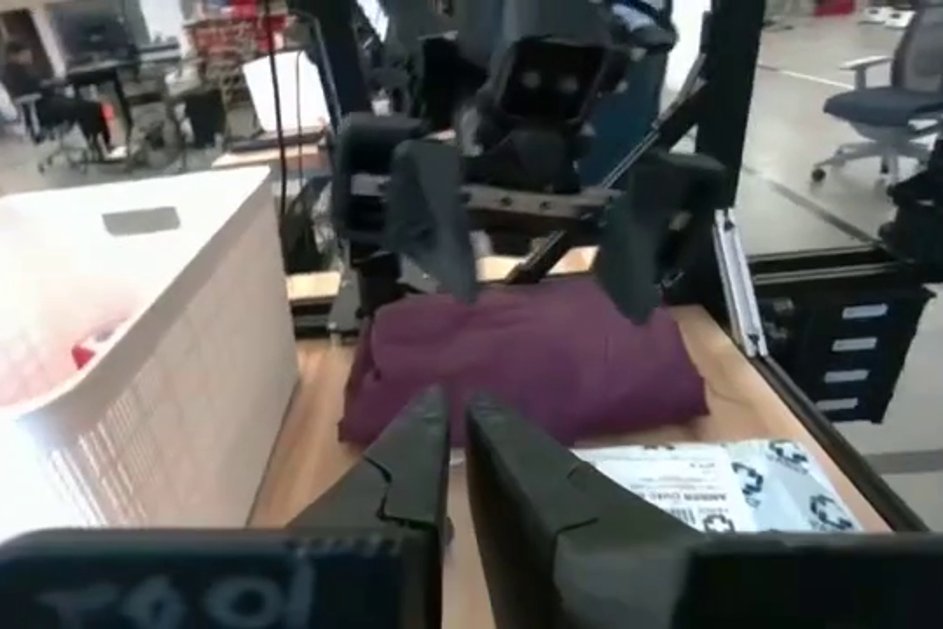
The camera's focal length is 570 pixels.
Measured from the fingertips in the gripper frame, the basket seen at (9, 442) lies 7 inches to the left, 3 inches down and 4 inches forward.
